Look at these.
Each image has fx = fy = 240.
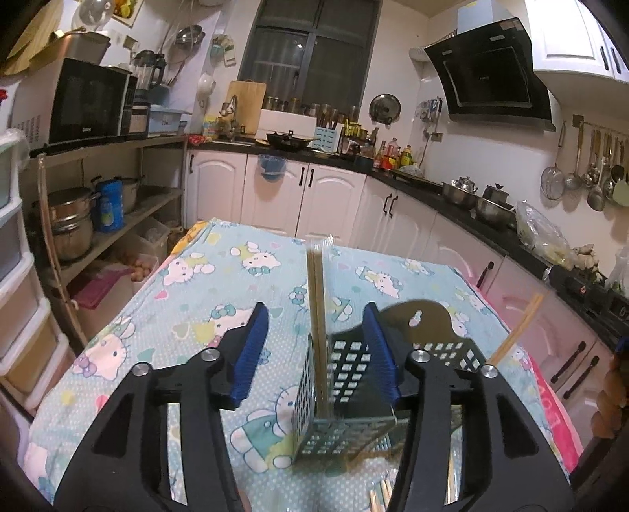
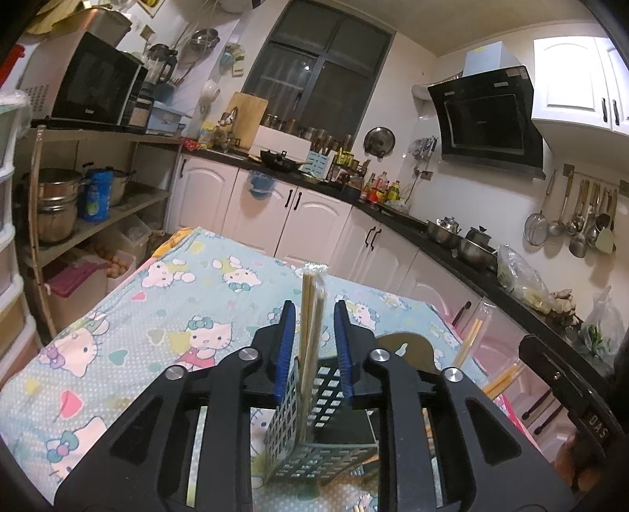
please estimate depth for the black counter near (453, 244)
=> That's 0.85 meters.
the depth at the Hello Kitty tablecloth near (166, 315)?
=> Close to 0.30 meters.
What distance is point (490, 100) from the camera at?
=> Depth: 0.88 meters.
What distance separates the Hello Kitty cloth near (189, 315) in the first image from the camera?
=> Approximately 0.32 meters.
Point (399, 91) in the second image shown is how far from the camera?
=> Around 1.91 meters.
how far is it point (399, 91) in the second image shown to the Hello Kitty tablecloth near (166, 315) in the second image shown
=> 2.54 meters or so.
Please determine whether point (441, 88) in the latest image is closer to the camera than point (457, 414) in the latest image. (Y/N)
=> N.
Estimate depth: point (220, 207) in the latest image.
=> That's 1.51 meters.
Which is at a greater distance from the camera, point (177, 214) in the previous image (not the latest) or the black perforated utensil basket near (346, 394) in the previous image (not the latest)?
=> Looks like point (177, 214) in the previous image (not the latest).
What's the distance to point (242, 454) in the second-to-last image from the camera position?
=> It's 0.16 meters away.
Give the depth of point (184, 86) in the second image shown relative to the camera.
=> 1.32 meters, roughly.
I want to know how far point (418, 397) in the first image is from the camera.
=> Its depth is about 0.06 meters.
